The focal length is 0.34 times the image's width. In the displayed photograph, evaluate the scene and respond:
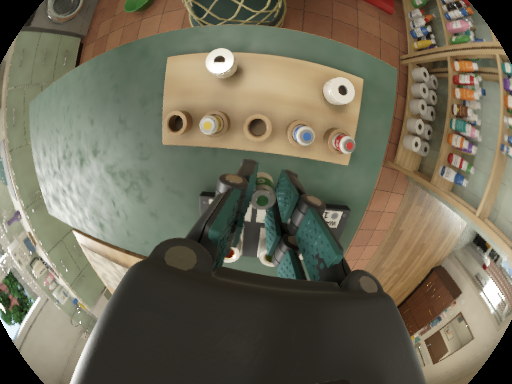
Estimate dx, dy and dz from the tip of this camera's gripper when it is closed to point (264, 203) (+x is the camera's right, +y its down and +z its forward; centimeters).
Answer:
(0.2, 0.1, 0.3)

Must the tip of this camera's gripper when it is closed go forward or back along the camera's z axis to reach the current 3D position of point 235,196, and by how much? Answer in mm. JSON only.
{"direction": "back", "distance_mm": 55}

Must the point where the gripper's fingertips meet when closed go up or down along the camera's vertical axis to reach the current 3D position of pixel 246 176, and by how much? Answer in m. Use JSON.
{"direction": "up", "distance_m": 0.017}

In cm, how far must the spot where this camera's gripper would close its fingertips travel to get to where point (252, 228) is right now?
15.7

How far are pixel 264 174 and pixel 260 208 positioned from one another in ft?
0.111

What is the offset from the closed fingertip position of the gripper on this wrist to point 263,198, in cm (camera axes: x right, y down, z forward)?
(0.1, -0.3, 0.1)

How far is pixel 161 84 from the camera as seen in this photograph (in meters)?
0.200

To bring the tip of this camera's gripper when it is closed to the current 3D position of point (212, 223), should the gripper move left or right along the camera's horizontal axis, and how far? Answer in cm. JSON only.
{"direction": "left", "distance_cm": 1.8}

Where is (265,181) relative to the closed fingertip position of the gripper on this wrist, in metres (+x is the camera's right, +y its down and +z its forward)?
(0.003, -0.017, 0.009)

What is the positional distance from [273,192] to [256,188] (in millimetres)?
13

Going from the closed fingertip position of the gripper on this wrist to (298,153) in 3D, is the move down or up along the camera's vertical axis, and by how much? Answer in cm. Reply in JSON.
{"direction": "up", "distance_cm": 6.3}

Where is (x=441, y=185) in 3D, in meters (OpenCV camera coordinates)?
(1.119, -0.039, 0.603)

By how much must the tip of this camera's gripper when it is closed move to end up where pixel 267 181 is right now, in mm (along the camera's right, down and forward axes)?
(5, -17, 10)

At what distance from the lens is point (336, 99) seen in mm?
165

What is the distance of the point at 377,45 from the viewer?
68.9cm

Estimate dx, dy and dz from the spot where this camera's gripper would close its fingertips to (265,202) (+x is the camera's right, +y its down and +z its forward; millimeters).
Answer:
(3, 0, 2)

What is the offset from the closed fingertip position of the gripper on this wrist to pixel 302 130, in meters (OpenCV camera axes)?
(0.047, -0.076, 0.048)

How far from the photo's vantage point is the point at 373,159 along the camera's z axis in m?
0.240

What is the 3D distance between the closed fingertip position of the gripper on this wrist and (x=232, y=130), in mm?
137

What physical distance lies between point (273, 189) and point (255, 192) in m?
0.014
